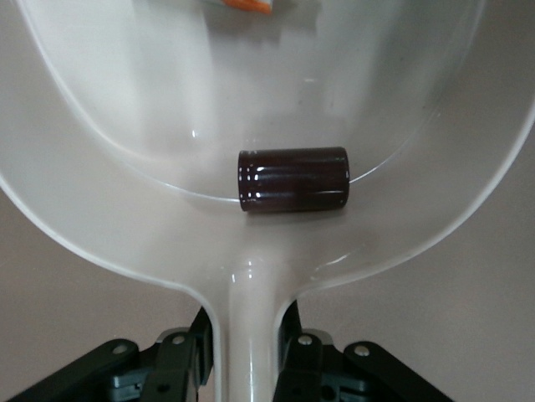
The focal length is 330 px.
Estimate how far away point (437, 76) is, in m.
0.157
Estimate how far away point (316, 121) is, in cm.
17.1
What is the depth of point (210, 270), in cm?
14.9
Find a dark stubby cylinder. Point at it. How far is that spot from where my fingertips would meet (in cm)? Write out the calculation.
Where the fingertips would meet: pixel (249, 327), depth ≈ 16.4 cm
Dark stubby cylinder: pixel (292, 180), depth ≈ 16.3 cm
Ahead = object depth − fingertip depth = 16.3 − 16.4 = -0.1 cm
Right of the fingertips ≈ 2.2 cm
Down from the fingertips ≈ -7.4 cm
Distance = √(ahead² + right² + down²) = √((-0.1)² + 2.2² + (-7.4)²) = 7.7 cm
